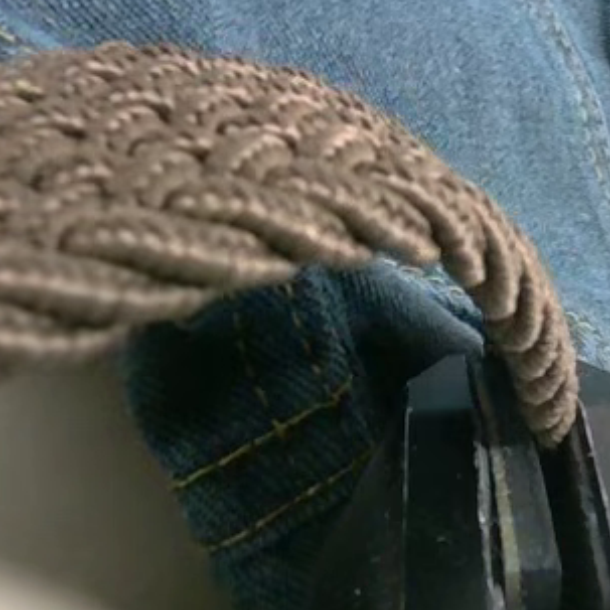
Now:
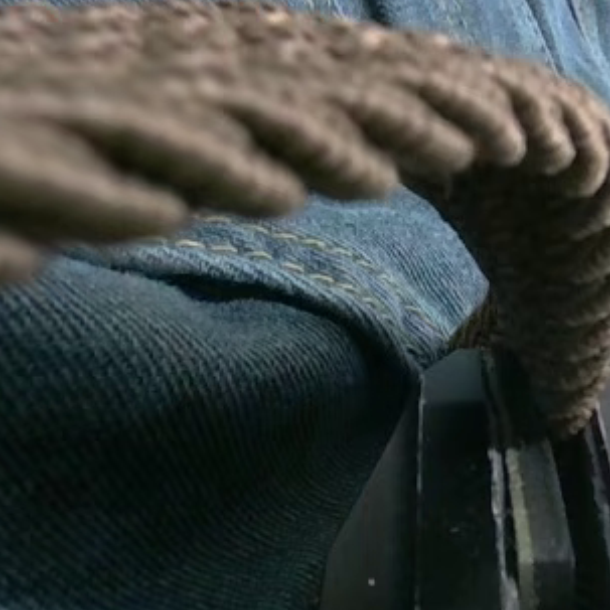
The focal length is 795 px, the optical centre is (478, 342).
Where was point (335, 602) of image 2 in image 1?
on the gripper
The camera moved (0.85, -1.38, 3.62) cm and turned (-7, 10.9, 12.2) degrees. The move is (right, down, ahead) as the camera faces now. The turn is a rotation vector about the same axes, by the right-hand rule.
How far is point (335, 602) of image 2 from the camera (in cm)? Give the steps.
In image 1: it moves with the camera, so can't triangulate
Depth by eye: about 5.9 cm
